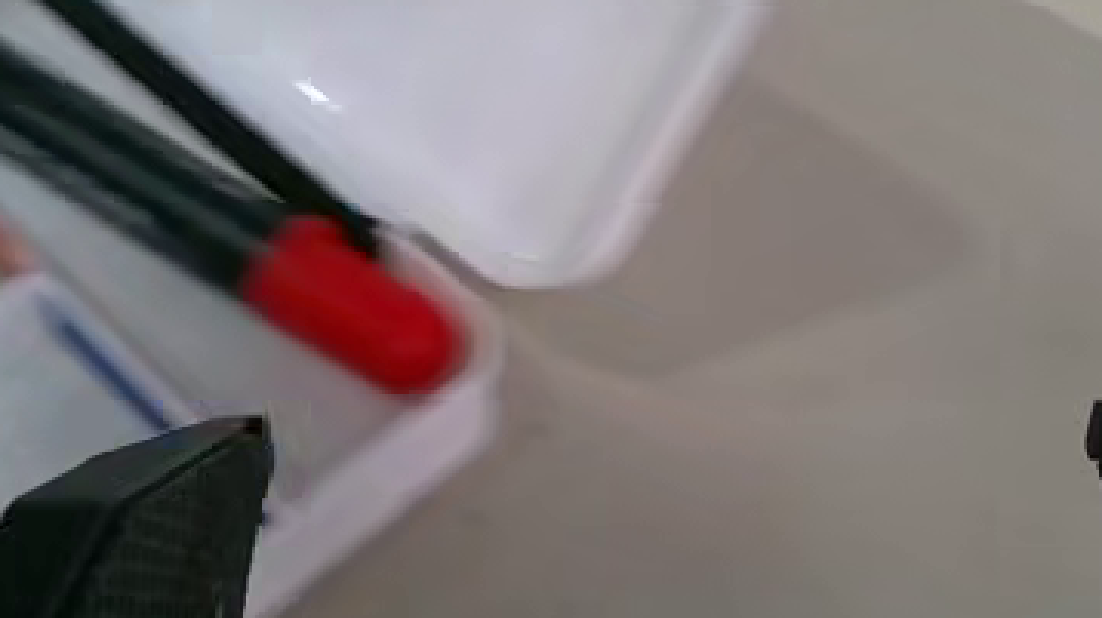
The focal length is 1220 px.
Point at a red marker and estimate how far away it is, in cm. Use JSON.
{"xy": [281, 259], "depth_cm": 19.0}
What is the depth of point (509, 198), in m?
0.19
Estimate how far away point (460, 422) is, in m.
0.19
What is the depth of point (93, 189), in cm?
20.0
